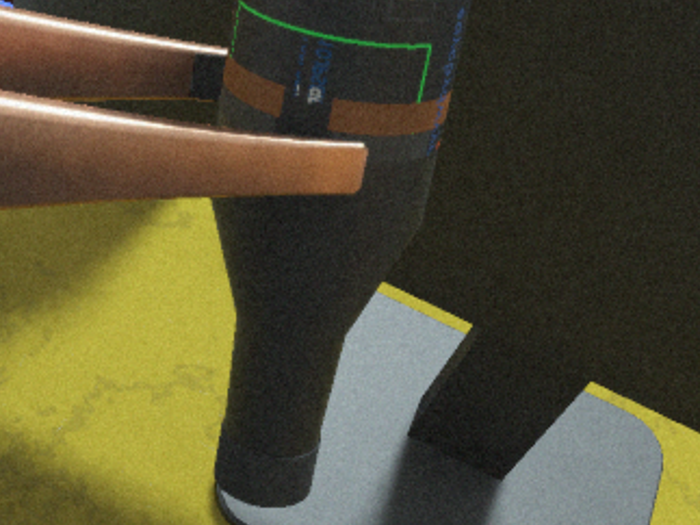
- Along the viewing direction, how far away is the bottle at (352, 18) in meters?
- Somewhere near 0.333 m.
- Estimate the camera's range to the surface at (690, 413). Use meters.
- Depth: 0.640 m.
- How far does the camera sit from the surface at (497, 391) in meters?
- Roughly 0.693 m from the viewpoint.
- Determine whether the surface at (382, 428) is positioned at a distance of less than 0.44 m from the camera.
- no
- The surface at (185, 378) is how far from the camera in meters?
- Its depth is about 0.738 m.
